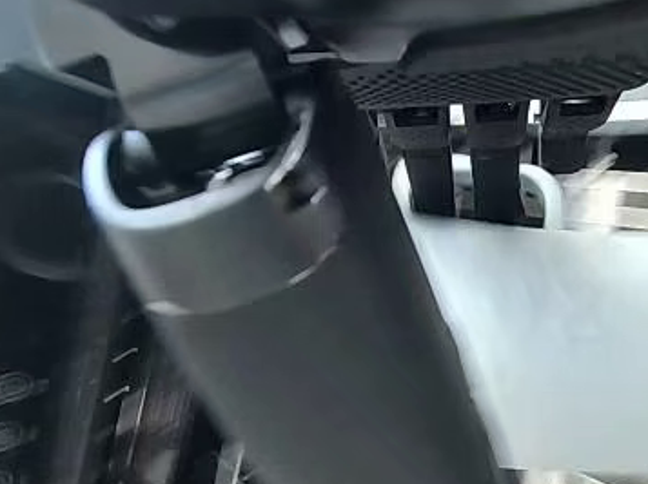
[request] The spot at <31, 214> closer than 20 centimetres to the lens? (yes/no)
[reply] No.
[request] Can you tell how far the spot at <135, 33> is from the camera? Round it.
[reply] About 6 centimetres.
[request] Say whether the spot at <91, 416> sits closer to the lens than the spot at <608, 410> does. (yes/no)
[reply] No.
[request] depth from camera for the spot at <585, 405>
Round it.
[reply] About 14 centimetres.
[request] What's the distance to the spot at <599, 338> from the camera position? Round it.
[reply] About 14 centimetres.
[request] Could you estimate how far the spot at <483, 352> is from the camera? Round it.
[reply] About 15 centimetres.
